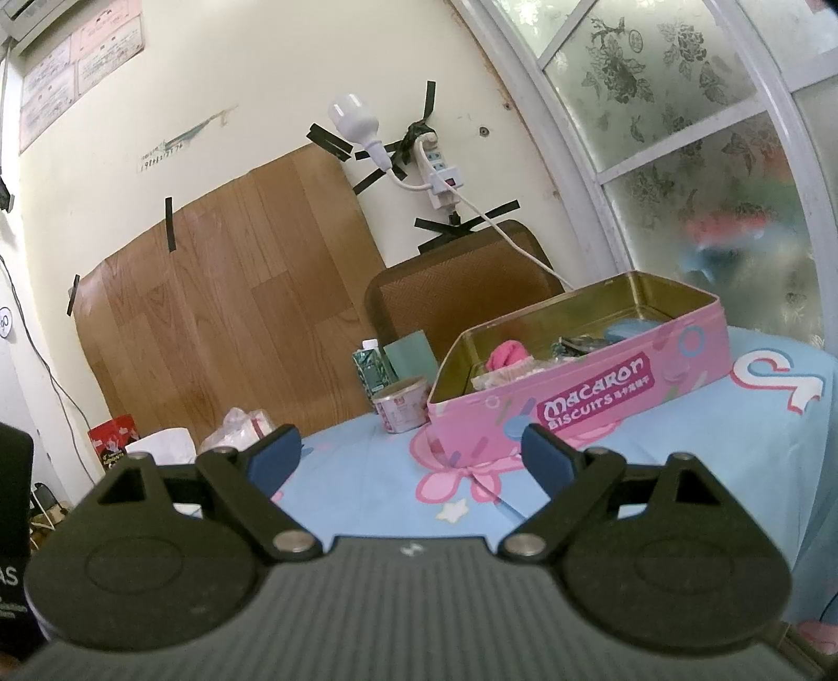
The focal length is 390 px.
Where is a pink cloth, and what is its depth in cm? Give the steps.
Position in the image: (507, 353)
Edges: (486, 363), (523, 346)
Span in pixels = √((523 - 486)² + (363 - 346)²) = 41 px
True span ≈ 5.1 cm
Distance from the camera = focal length · true span / span in pixels = 390 · 5.1 / 41 = 48.5 cm
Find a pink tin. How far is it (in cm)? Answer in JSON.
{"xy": [624, 379], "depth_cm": 28.6}
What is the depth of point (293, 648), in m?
0.034
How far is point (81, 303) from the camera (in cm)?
68.5
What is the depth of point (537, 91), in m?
0.678
